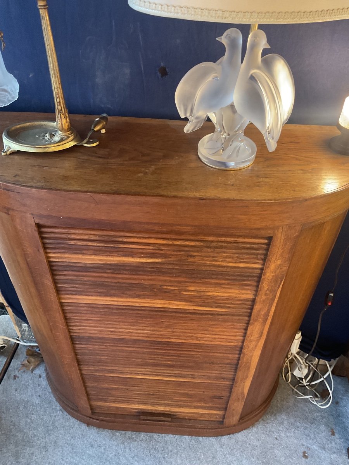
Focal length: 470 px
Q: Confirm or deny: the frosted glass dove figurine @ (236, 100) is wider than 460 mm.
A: Nope.
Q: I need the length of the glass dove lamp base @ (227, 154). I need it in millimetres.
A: 112 mm.
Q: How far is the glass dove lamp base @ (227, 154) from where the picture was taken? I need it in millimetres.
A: 908 mm.
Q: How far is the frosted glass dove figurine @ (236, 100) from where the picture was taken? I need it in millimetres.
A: 815 mm.
